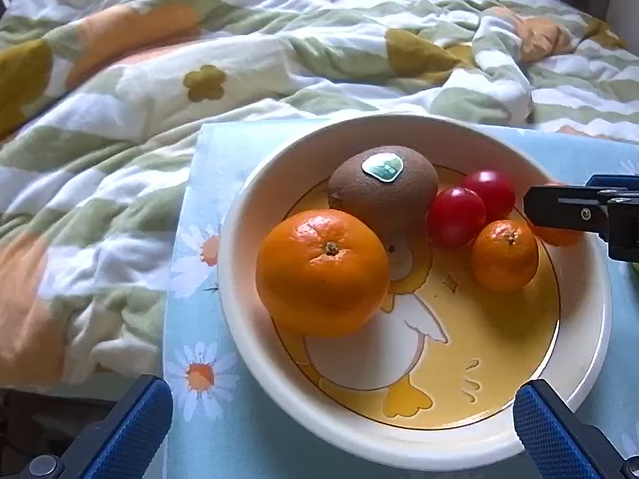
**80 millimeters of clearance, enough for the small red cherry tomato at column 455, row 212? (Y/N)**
Y

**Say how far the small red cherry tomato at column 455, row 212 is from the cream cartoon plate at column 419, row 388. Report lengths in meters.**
Somewhere around 0.090 meters.

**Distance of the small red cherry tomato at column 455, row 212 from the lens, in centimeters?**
The depth is 20.3 centimeters.

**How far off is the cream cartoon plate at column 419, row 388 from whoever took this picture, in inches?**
The cream cartoon plate at column 419, row 388 sits about 7.2 inches away.

